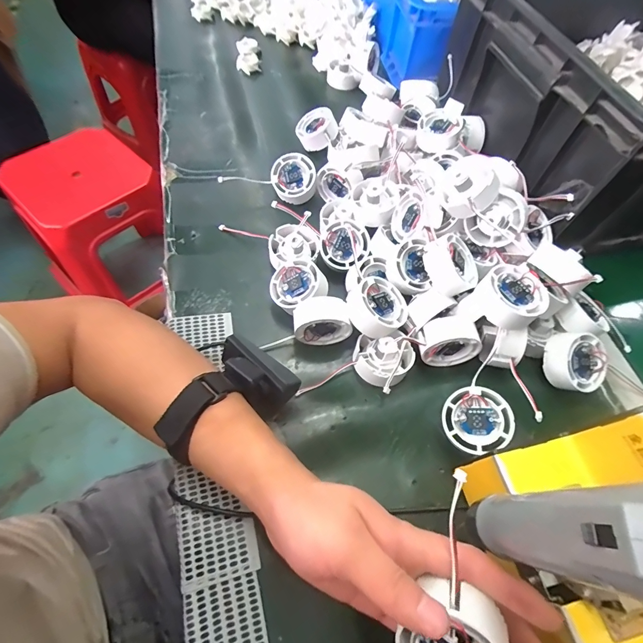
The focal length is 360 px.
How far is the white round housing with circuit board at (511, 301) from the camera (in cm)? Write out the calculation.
Opposite edges: (488, 272), (536, 319)
True span ≈ 6.0 cm
Span in the image = sqrt((536 - 488)^2 + (319 - 272)^2) = 67 px
Distance from the camera = focal length * true span / span in the image = 360 * 6.0 / 67 = 32.2 cm
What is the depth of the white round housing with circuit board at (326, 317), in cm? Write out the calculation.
Opposite edges: (293, 325), (352, 325)
True span ≈ 5.6 cm
Span in the image = 352 - 293 = 59 px
Distance from the camera = focal length * true span / span in the image = 360 * 5.6 / 59 = 34.2 cm
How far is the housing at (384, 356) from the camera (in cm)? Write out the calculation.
Opposite edges: (352, 359), (415, 359)
True span ≈ 5.9 cm
Span in the image = 415 - 352 = 63 px
Distance from the camera = focal length * true span / span in the image = 360 * 5.9 / 63 = 33.7 cm
